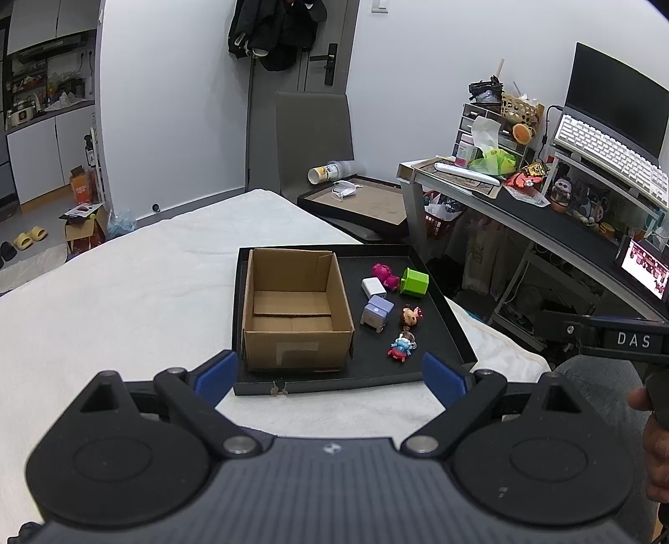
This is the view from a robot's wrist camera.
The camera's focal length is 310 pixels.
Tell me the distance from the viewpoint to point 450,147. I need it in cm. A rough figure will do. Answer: 103 centimeters
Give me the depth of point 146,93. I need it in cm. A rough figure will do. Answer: 124 centimeters
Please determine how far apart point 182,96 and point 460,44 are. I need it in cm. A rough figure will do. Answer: 145 centimeters
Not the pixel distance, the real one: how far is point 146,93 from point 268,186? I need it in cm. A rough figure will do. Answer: 98 centimeters
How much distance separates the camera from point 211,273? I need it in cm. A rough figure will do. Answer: 67 centimeters
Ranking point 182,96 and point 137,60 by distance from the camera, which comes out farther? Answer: point 182,96
